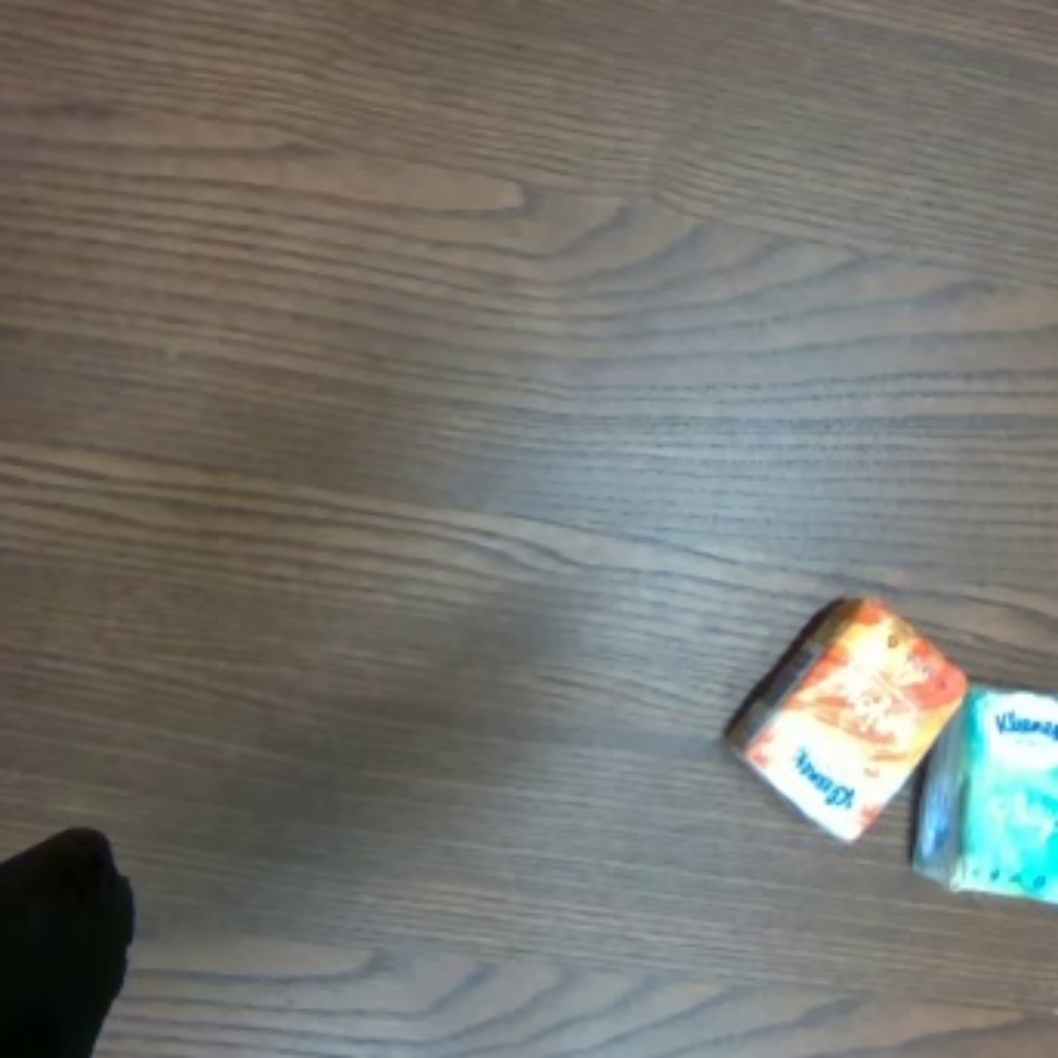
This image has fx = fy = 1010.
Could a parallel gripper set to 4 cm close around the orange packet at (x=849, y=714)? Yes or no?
No

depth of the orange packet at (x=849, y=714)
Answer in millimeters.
Somewhere near 352 mm.

